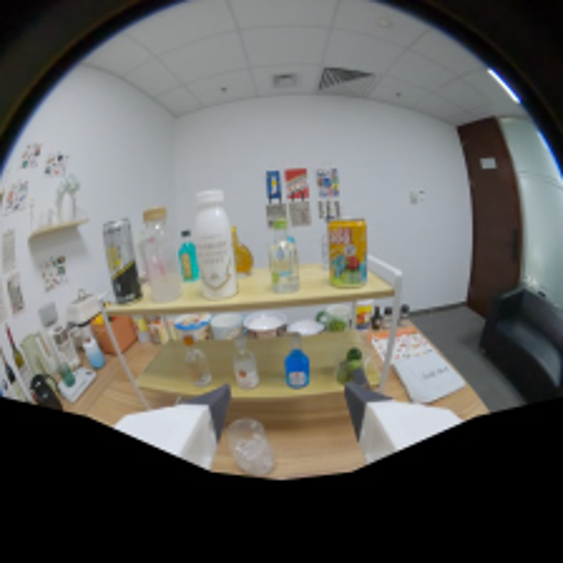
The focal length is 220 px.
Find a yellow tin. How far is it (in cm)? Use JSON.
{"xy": [348, 252], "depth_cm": 27.4}
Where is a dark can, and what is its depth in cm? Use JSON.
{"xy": [121, 260], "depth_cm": 28.2}
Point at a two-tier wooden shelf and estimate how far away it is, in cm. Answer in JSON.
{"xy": [270, 297], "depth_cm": 28.8}
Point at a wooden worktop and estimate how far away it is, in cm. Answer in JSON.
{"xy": [315, 443], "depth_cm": 36.1}
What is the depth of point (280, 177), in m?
1.888
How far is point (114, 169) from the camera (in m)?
0.980
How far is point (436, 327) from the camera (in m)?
1.952
